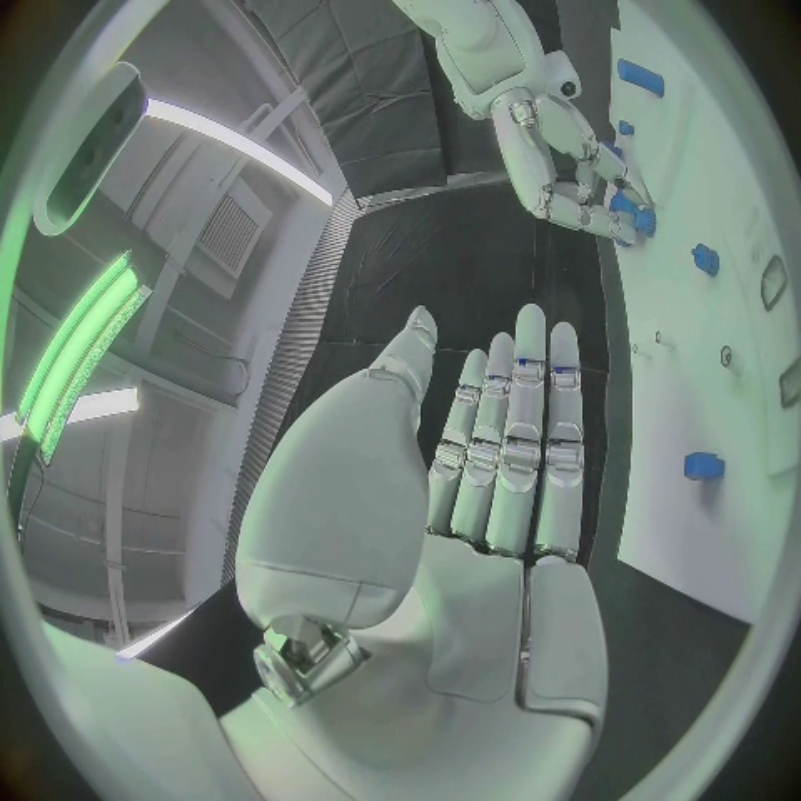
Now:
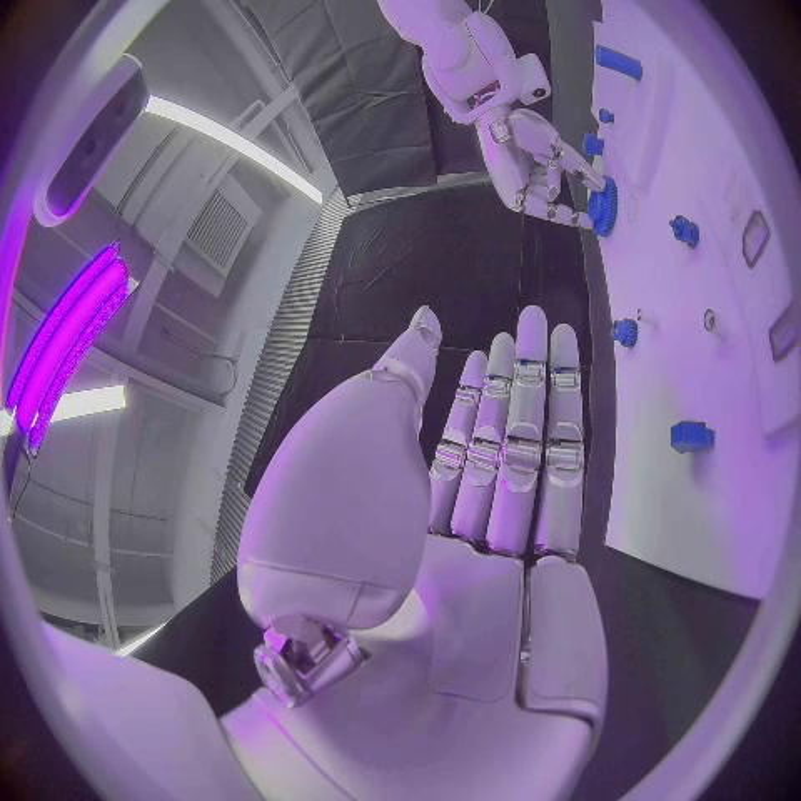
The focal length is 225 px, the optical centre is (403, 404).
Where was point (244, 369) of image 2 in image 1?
[256, 371]
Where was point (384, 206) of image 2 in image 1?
[394, 207]
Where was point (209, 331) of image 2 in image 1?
[221, 333]
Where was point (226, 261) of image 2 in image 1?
[237, 263]
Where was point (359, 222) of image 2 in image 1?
[370, 224]
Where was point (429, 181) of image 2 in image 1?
[439, 181]
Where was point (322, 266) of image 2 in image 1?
[334, 268]
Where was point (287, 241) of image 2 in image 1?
[298, 243]
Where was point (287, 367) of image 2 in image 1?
[299, 369]
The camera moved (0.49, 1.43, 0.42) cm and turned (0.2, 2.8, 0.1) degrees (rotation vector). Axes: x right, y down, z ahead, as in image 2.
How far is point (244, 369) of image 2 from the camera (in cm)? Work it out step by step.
Match in image 1: (256, 371)
Lens distortion: too large to triangulate
Depth by eye ≈ 150.5 cm
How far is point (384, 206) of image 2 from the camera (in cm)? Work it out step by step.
Match in image 1: (394, 207)
Lens distortion: too large to triangulate
Depth by eye ≈ 117.2 cm
